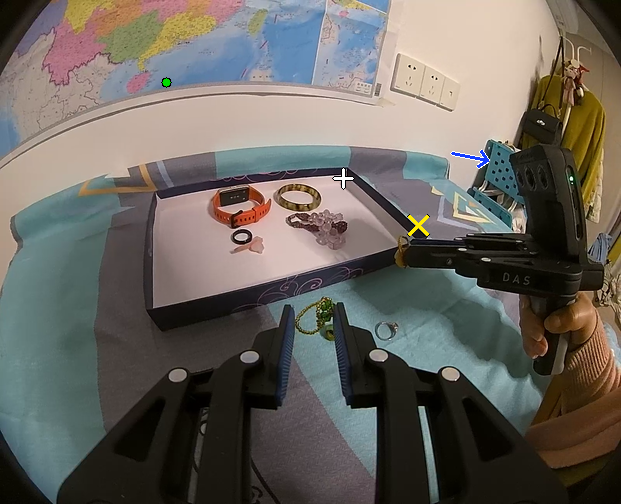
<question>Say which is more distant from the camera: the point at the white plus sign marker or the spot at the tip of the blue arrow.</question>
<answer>spot at the tip of the blue arrow</answer>
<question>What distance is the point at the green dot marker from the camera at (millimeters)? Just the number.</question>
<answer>224</answer>
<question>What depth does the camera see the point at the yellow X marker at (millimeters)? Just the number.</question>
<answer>338</answer>
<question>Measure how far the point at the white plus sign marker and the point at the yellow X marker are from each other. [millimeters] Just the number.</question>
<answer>144</answer>
